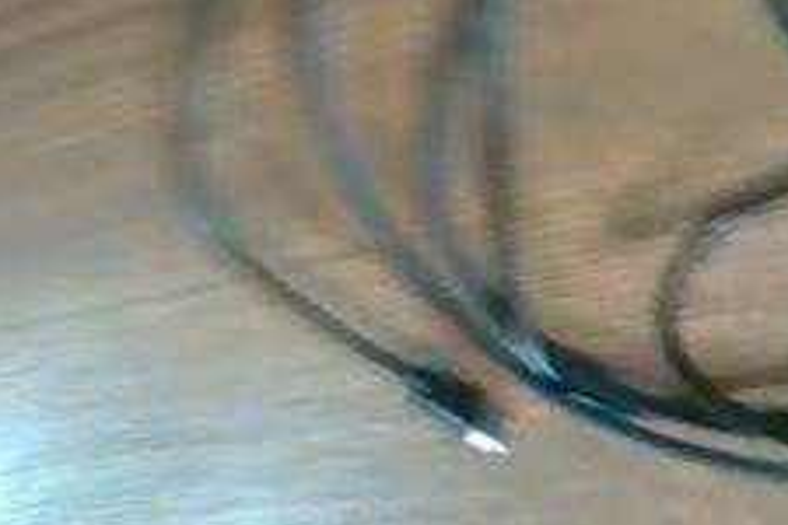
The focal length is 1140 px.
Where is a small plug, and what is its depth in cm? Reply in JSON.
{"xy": [450, 397], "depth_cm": 26.2}
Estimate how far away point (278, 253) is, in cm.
26.7
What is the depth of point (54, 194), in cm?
28.6
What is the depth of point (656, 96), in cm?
22.5
